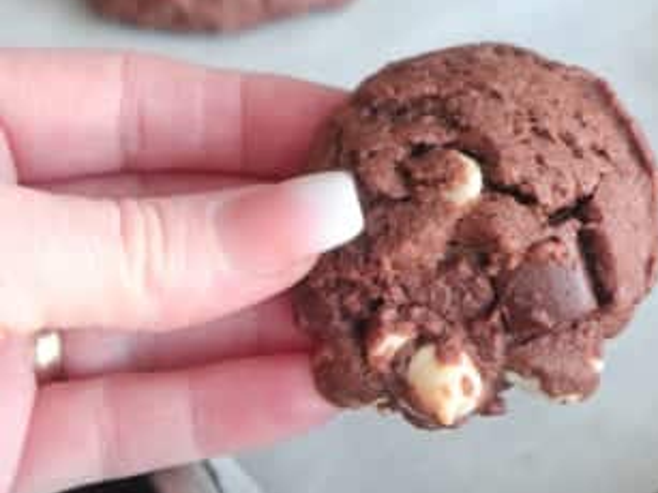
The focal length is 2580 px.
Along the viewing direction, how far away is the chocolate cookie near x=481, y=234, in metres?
Around 0.341 metres.
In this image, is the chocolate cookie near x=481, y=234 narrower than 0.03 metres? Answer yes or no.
No.
